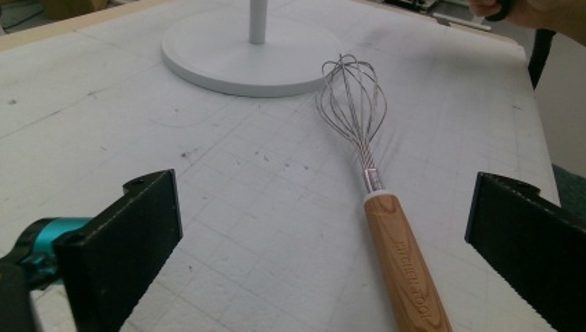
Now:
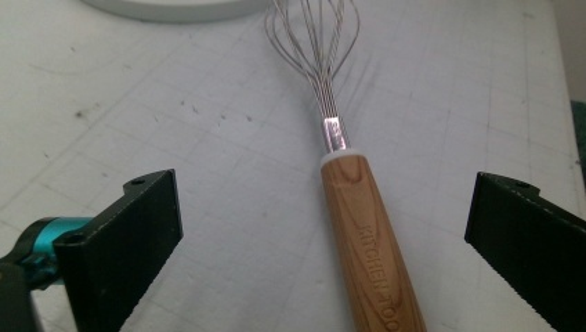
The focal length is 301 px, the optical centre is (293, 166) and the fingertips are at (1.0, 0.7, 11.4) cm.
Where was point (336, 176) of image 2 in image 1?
[377, 208]
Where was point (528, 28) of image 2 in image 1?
[517, 117]
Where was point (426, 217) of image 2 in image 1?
[443, 247]
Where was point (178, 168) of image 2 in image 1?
[256, 196]
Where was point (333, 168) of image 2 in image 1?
[374, 202]
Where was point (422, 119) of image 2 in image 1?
[436, 177]
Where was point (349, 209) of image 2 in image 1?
[387, 230]
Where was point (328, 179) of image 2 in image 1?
[370, 210]
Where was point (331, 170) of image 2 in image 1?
[372, 204]
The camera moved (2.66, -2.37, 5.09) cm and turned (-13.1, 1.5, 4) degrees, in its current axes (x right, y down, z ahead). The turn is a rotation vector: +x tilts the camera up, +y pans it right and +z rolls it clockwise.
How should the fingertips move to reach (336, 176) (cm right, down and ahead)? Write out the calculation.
Same point in image 1: (377, 208)
Lens distortion: small
With the camera's turn undone = (377, 208) rotated by (13.1, -1.5, -4) degrees = (369, 133)
Parallax in y = 133 − 176 = -43 px
Pixels from centre = 133 − 166 = -33 px
Depth = (focal length × move down − pixels from centre × move ahead) / parallax = (301 × (-2.37) − (-33) × 5.09) / (-43) = (-713.37 − (-167.97)) / (-43) = -545.4 / (-43) = 12.7 cm
Right of the camera = (x − centre x) × depth / focal length = (336 − 293) × 12.7 / 301 = 1.8 cm
Down from the camera = (y − centre y) × depth / focal length = (176 − 166) × 12.7 / 301 = 0.4 cm
Offset = (right, down, depth) − fingertips = (1.8, 0.4, 12.7) − (1.0, 0.7, 11.4) = (0.8, -0.3, 1.3) cm
Would closing now pinch that exact spot? maybe
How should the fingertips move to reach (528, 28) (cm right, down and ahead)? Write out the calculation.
Same point in image 1: (517, 117)
Lens distortion: small, but the point shifts too little to triangulate reliably
Depth ≈ 25.2 cm
Right of the camera ≈ 19.9 cm
Down from the camera ≈ -11.7 cm
Offset = (right, down, depth) − fingertips = (19.9, -11.7, 25.2) − (1.0, 0.7, 11.4) = (18.9, -12.4, 13.8) cm
Would closing now pinch that exact spot? no
